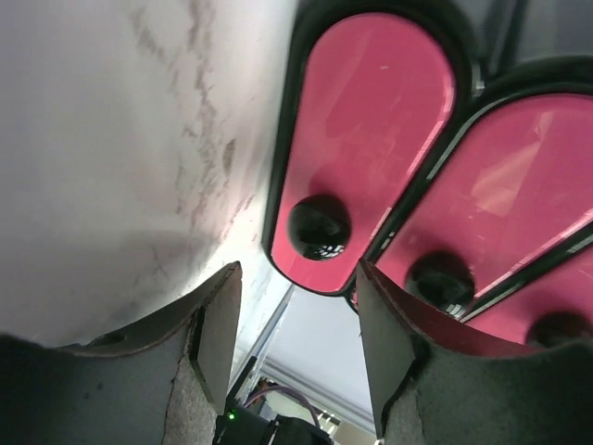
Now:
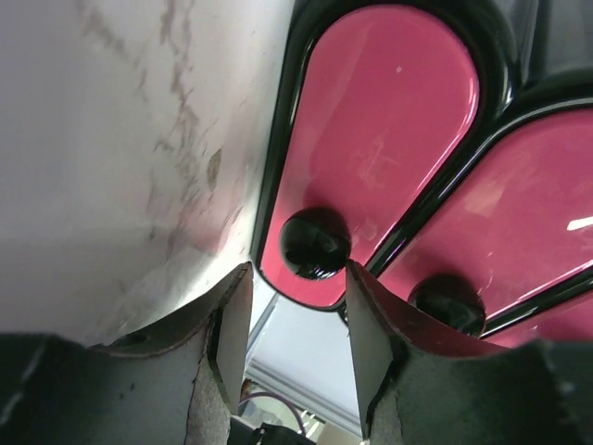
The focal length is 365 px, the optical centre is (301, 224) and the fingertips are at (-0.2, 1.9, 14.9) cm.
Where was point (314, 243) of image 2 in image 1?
[318, 227]
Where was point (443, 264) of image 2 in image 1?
[436, 243]
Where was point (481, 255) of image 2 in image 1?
[470, 232]
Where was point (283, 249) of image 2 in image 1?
[290, 235]
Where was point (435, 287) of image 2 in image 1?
[428, 263]
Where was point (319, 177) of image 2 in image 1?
[321, 167]
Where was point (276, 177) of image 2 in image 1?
[283, 167]
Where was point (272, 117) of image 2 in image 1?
[279, 112]
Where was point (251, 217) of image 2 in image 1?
[262, 204]
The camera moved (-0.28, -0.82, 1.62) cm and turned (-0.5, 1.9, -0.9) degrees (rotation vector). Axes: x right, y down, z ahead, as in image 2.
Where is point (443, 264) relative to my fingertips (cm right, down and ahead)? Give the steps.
Match in image 1: (436, 243)
Lens distortion: small
Corrected for the turn = (436, 243) rotated by (0.5, -1.9, 0.9) degrees = (422, 242)
Parallax in y = 242 − 264 = -22 px
Pixels from centre = 242 − 224 = 18 px
Depth = (focal length × move down − pixels from centre × move ahead) ÷ parallax = (365 × (-0.82) − 18 × 1.62) ÷ (-22) = (-299.3 − 29.16) ÷ (-22) = -328.46 ÷ (-22) = 14.9 cm
Right of the camera = (x − centre x) × depth ÷ focal length = (443 − 301) × 14.9 ÷ 365 = 5.8 cm
Down from the camera = (y − centre y) × depth ÷ focal length = (264 − 224) × 14.9 ÷ 365 = 1.6 cm
Offset = (right, down, depth) − fingertips = (5.8, 1.6, 14.9) − (-0.2, 1.9, 14.9) = (6.0, -0.3, 0.0) cm
If I closed now, would that point be between the fingertips? no
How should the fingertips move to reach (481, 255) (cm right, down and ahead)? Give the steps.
Match in image 1: (470, 232)
Lens distortion: small
Corrected for the turn = (470, 232) rotated by (0.5, -1.9, 0.9) degrees = (455, 231)
Parallax in x = 455 − 481 = -26 px
Pixels from centre = 455 − 301 = 154 px
Depth = (focal length × move right − pixels from centre × move ahead) ÷ parallax = (365 × (-0.28) − 154 × 1.62) ÷ (-26) = (-102.2 − 249.48) ÷ (-26) = -351.68 ÷ (-26) = 13.5 cm
Right of the camera = (x − centre x) × depth ÷ focal length = (481 − 301) × 13.5 ÷ 365 = 6.7 cm
Down from the camera = (y − centre y) × depth ÷ focal length = (255 − 224) × 13.5 ÷ 365 = 1.1 cm
Offset = (right, down, depth) − fingertips = (6.7, 1.1, 13.5) − (-0.2, 1.9, 14.9) = (6.9, -0.8, -1.4) cm
If I closed now, would that point be between the fingertips? no
